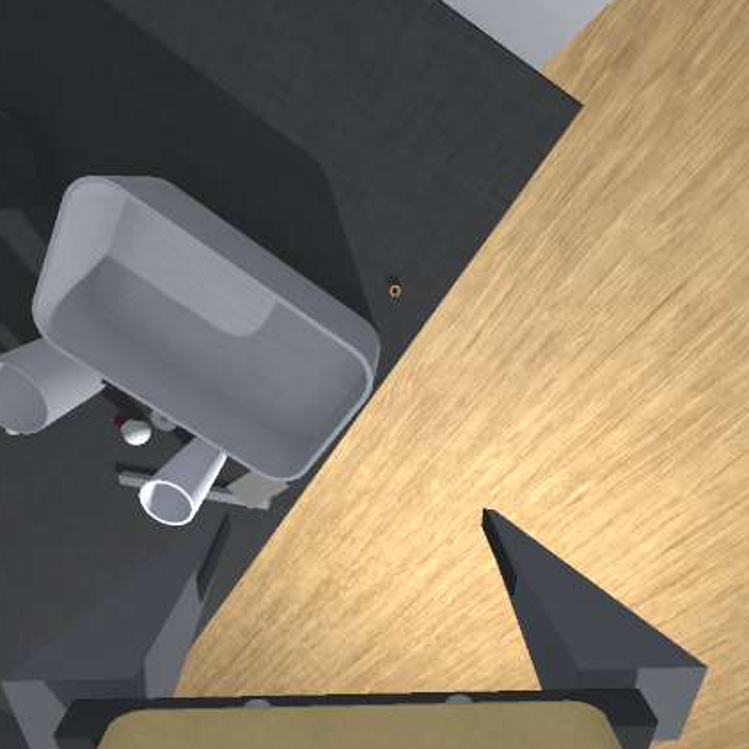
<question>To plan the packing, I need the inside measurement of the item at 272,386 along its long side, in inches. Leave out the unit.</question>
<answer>11.3</answer>
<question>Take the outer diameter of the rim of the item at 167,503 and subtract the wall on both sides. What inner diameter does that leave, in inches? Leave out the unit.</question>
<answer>2.1</answer>
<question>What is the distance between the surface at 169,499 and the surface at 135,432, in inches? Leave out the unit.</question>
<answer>3.6</answer>
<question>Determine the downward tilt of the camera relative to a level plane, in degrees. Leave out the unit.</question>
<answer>64</answer>
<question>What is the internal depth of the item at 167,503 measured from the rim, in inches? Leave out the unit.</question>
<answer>3.3</answer>
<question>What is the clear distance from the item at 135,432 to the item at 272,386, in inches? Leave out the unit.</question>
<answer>3.6</answer>
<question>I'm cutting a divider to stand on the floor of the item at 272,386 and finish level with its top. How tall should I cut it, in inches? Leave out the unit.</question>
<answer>2.8</answer>
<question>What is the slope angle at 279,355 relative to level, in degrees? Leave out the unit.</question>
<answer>0</answer>
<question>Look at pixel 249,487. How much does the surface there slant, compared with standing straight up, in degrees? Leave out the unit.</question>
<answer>89</answer>
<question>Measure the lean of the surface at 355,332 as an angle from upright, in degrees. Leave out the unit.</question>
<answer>0</answer>
